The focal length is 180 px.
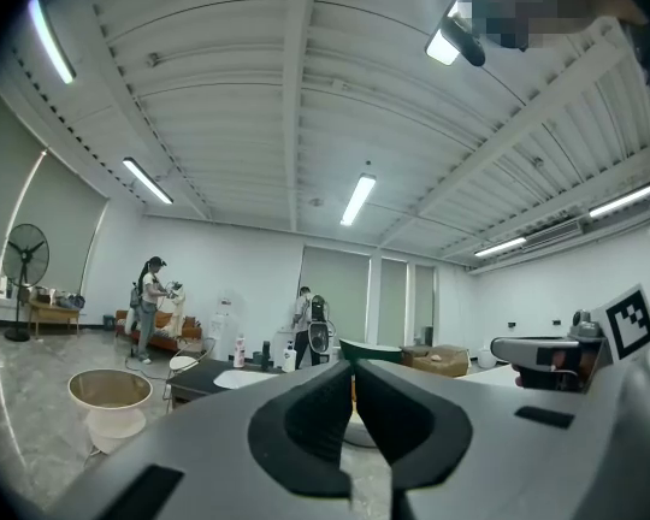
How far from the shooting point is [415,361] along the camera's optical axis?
100.93 inches

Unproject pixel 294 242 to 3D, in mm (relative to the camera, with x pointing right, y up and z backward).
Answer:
(-659, 374, -3887)

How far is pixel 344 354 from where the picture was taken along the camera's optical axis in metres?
2.991

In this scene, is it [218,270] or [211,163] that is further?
[218,270]

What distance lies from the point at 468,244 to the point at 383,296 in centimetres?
218.6

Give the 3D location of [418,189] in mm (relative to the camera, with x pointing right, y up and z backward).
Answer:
(1265, 990, -2220)

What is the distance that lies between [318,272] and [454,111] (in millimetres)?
3419

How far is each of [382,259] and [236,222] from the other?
329.3 centimetres

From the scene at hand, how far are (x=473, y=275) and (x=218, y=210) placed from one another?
670.7 centimetres

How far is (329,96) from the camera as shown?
126.6 cm

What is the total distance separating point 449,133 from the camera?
4.287 feet

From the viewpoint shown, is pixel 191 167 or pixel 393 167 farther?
pixel 191 167

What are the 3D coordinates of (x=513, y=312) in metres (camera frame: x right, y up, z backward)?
(4.421, -1.238, -2.880)

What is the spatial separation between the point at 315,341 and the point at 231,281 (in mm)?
2084

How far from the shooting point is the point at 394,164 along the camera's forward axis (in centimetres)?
189.1

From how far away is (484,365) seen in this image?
110.11 inches

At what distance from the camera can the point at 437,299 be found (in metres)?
3.919

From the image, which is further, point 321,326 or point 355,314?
point 355,314

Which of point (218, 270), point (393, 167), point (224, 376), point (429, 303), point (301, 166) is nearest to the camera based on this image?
point (224, 376)

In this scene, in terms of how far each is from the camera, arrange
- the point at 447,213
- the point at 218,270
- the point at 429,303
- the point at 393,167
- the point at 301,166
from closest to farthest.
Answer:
the point at 393,167, the point at 301,166, the point at 447,213, the point at 218,270, the point at 429,303

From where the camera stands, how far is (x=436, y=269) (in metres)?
4.133

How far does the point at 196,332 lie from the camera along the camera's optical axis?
295.9 centimetres

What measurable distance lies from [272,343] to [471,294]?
5200mm
